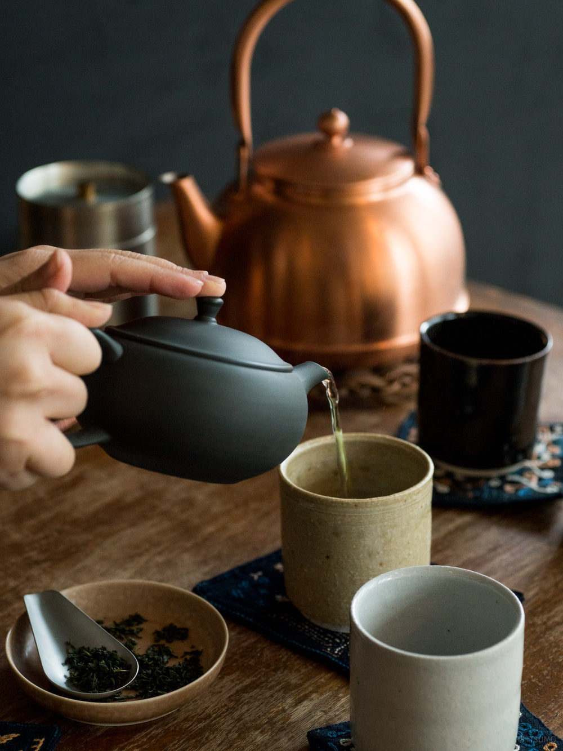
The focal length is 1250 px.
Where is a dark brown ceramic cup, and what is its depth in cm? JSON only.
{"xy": [481, 390], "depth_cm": 79.1}
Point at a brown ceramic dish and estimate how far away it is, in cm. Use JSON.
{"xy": [117, 610], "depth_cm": 68.8}
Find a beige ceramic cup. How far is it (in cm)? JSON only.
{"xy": [351, 522], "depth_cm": 64.7}
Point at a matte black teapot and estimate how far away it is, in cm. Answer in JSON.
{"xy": [195, 399], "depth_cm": 55.9}
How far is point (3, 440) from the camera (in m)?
0.555
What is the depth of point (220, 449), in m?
0.569
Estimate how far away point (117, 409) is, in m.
0.563
